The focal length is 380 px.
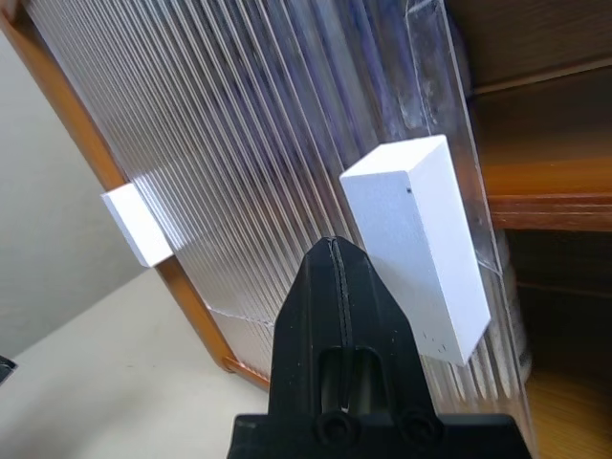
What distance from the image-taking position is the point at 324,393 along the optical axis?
6.8 centimetres

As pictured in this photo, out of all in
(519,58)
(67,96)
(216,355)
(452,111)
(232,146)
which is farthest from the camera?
(216,355)

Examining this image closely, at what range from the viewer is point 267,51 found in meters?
0.115

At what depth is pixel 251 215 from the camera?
170mm

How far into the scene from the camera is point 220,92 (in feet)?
0.456

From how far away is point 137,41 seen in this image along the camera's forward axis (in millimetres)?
158

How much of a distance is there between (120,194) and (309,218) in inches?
6.38

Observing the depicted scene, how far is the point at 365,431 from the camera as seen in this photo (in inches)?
2.21

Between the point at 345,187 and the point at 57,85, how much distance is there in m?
0.231

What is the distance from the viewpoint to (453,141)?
0.287 ft

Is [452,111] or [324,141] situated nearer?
[452,111]

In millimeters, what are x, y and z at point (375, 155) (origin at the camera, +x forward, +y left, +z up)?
(91, -18, 18)

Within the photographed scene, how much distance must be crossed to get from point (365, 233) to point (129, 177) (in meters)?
0.214

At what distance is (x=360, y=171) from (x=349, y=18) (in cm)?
4.7

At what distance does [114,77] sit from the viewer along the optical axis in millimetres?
185

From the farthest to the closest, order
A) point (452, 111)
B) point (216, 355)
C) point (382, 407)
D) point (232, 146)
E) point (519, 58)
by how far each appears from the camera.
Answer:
point (216, 355) > point (232, 146) > point (519, 58) > point (452, 111) > point (382, 407)

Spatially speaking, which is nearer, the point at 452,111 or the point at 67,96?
the point at 452,111

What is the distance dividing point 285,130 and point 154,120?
0.280 ft

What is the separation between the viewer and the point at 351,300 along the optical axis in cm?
7.8

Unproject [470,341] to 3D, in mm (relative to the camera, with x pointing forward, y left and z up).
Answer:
(96, -43, -29)

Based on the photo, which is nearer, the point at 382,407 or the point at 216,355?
the point at 382,407

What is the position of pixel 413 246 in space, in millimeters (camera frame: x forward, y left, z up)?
(84, -25, -4)

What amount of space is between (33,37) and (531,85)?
266 millimetres
